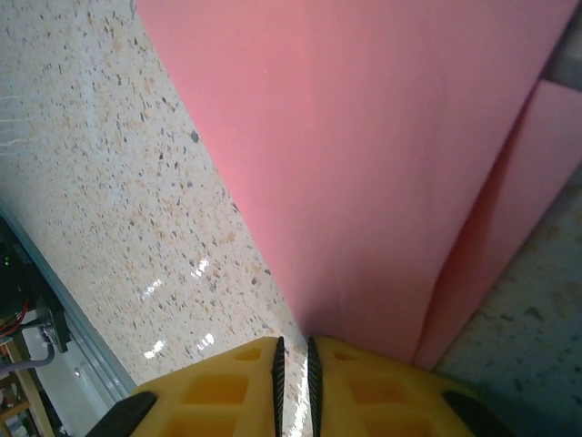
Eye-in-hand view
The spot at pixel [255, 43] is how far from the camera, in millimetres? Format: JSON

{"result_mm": 76}

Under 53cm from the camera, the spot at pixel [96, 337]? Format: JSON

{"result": true}

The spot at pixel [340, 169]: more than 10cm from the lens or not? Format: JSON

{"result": false}

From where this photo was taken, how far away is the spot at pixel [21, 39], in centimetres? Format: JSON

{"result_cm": 18.3}

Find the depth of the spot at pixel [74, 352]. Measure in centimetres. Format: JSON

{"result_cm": 36.6}

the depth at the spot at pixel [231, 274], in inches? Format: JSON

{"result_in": 4.4}

